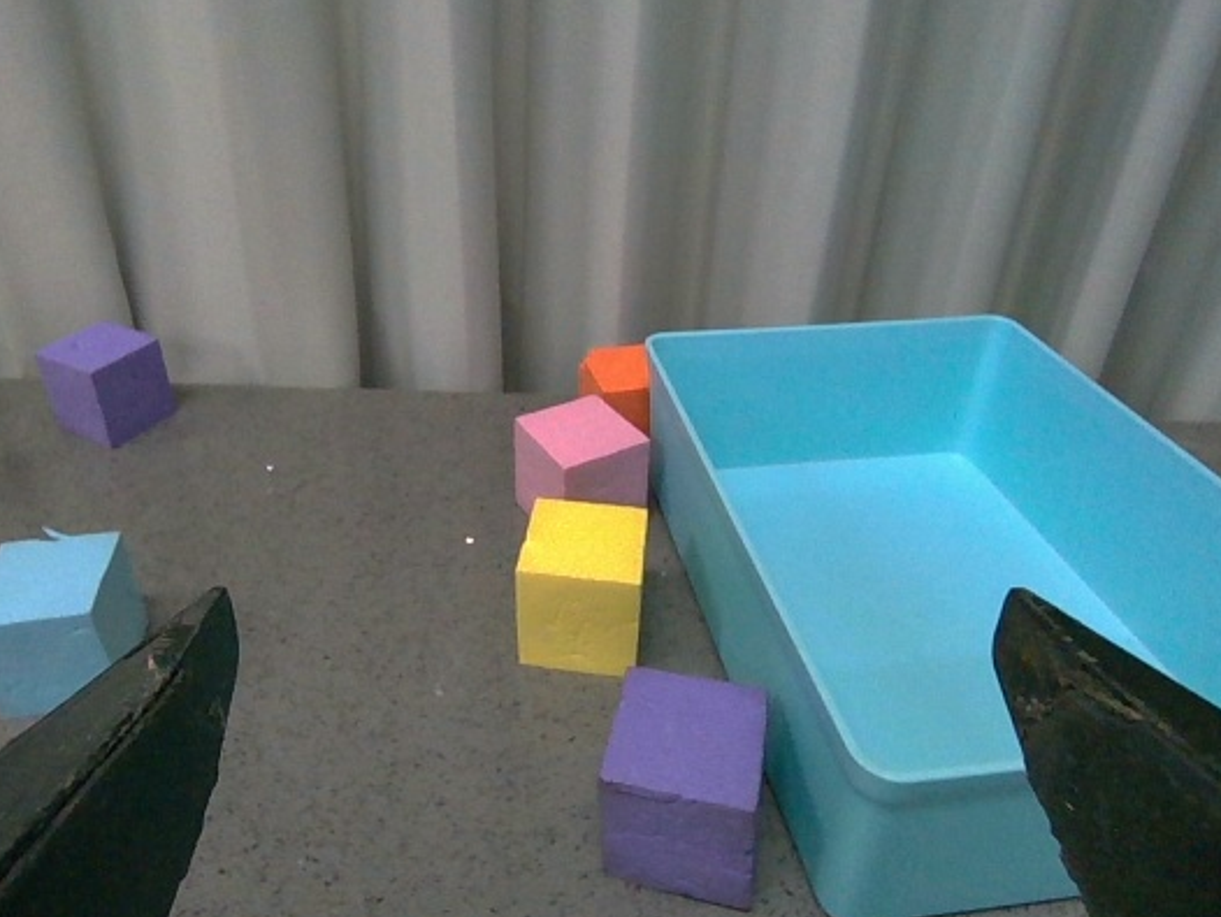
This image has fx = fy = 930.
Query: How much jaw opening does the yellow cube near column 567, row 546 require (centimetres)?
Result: 5.8
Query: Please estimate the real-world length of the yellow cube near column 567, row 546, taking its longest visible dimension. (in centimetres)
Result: 8.2
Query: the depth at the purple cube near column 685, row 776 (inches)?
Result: 13.1
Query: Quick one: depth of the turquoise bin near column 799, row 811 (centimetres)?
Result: 35.4
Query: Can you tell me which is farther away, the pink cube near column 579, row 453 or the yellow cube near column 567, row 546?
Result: pink cube
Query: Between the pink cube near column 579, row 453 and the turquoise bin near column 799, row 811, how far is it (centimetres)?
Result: 21.6
